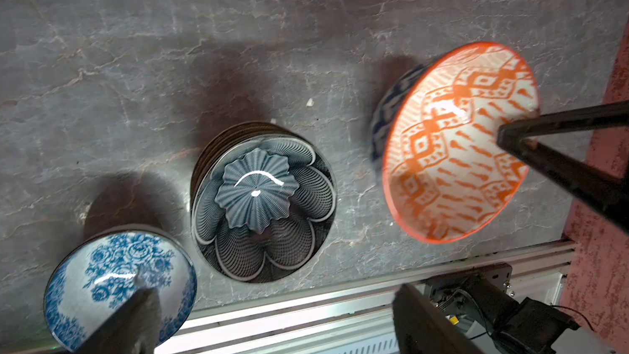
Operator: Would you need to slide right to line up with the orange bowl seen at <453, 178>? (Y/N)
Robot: Y
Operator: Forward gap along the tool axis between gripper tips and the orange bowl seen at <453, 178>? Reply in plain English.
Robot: The forward distance from the fingertips along the tool axis to the orange bowl seen at <453, 178> is 11.6 cm.
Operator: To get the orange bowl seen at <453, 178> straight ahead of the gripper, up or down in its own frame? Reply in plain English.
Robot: For pointing at the orange bowl seen at <453, 178>, the required vertical shift in the tool frame is down.
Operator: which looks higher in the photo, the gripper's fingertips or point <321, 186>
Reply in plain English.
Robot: Point <321, 186> is higher in the photo.
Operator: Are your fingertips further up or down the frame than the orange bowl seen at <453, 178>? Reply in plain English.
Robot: The fingertips are further down in the frame.
